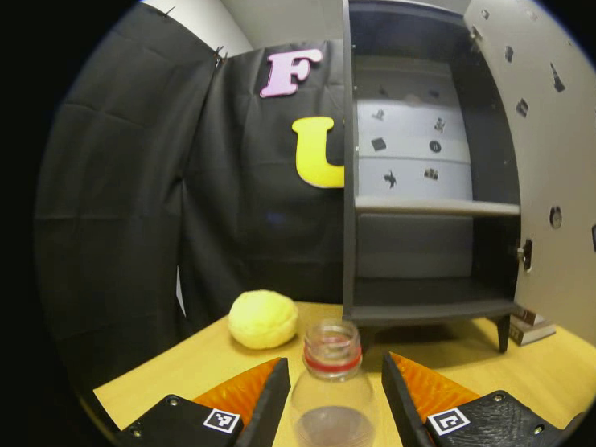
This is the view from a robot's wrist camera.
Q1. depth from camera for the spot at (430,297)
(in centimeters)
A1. Maybe 45.2 cm.

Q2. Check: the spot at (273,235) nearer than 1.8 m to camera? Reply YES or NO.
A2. YES

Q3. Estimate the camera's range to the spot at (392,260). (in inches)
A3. 26.5 in or so.

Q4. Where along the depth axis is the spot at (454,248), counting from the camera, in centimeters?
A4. That's 63.0 cm.

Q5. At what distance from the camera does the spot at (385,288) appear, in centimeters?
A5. 55.3 cm.

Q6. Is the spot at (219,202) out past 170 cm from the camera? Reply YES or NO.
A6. NO

